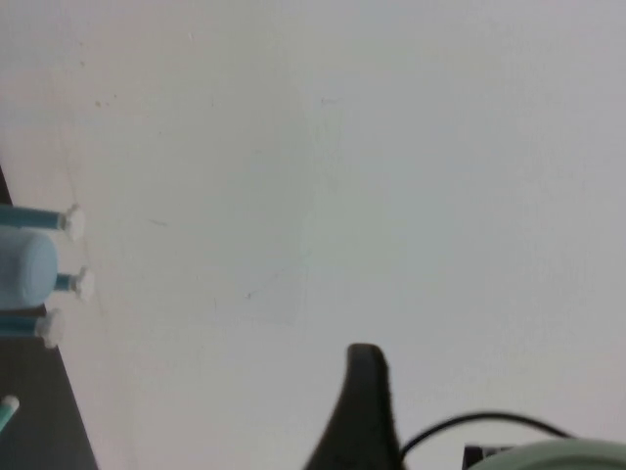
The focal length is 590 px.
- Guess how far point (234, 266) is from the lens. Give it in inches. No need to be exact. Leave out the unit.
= 27
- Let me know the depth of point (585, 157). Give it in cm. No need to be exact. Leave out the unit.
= 57
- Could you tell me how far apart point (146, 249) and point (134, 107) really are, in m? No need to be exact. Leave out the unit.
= 0.17
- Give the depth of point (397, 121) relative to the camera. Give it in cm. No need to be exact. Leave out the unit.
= 59
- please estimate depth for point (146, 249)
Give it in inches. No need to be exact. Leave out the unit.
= 27
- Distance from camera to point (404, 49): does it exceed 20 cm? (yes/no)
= Yes.
